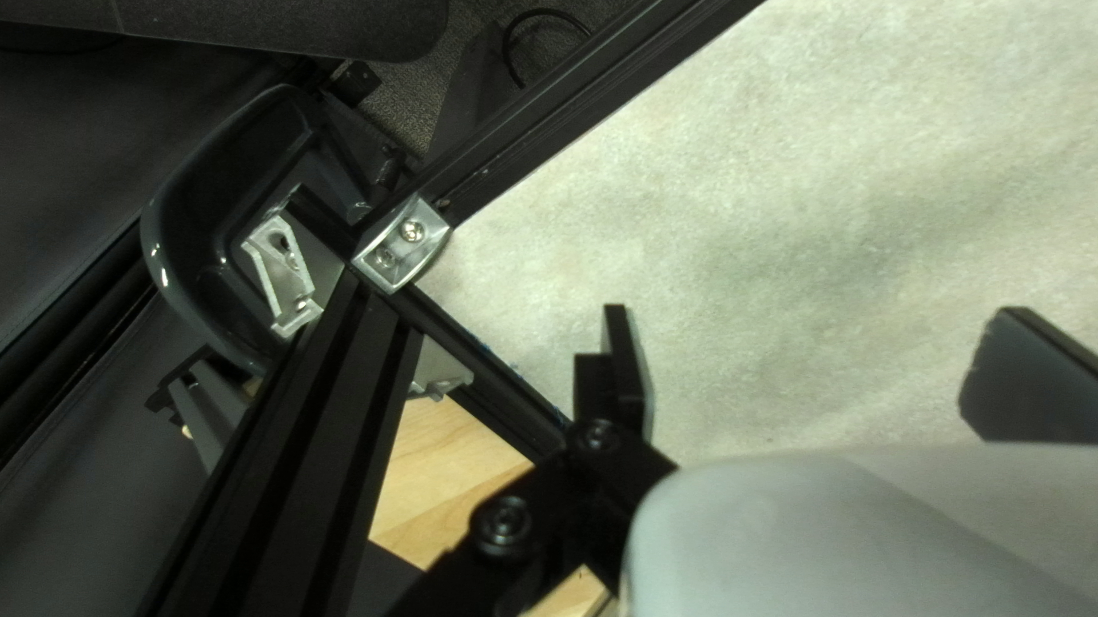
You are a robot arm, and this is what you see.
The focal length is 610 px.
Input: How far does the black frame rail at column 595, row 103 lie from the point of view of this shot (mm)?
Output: It's about 202 mm away.
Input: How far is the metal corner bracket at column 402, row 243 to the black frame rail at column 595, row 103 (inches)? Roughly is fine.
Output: Approximately 3 in.
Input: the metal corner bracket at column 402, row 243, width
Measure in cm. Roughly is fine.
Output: Around 2 cm, I'd say.
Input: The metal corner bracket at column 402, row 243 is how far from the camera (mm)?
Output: Somewhere near 226 mm.
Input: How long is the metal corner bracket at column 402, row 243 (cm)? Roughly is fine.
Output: About 3 cm, I think.
